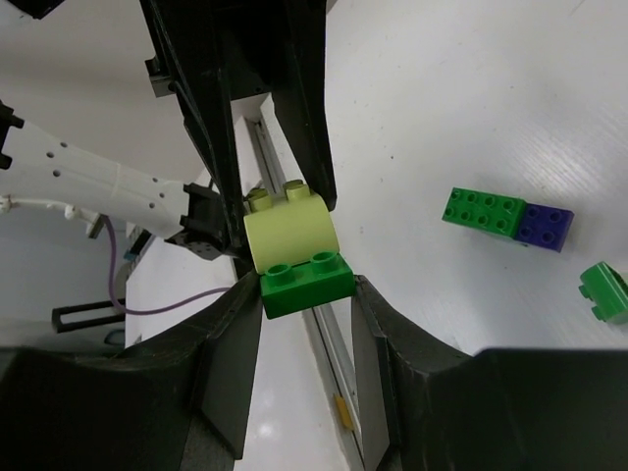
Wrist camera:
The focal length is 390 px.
Query: Seen from the camera, which direction should I sweep my arm to get from the cream rounded studded plastic brick located at (288, 230) over to the small green plastic brick located at (492, 213): left or right? Format: JSON
Result: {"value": "right"}
Query: First claim: the cream rounded studded plastic brick located at (288, 230) is closer to the camera than the small green plastic brick located at (492, 213). Second claim: the small green plastic brick located at (492, 213) is closer to the camera than the cream rounded studded plastic brick located at (288, 230). Which should be accepted, the second claim or the first claim? Format: JSON
Result: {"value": "the first claim"}
Query: Which direction, left or right in the image, do you nudge the cream rounded studded plastic brick located at (288, 230) to move it nearer the small green plastic brick located at (492, 213)? Format: JSON
Result: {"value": "right"}
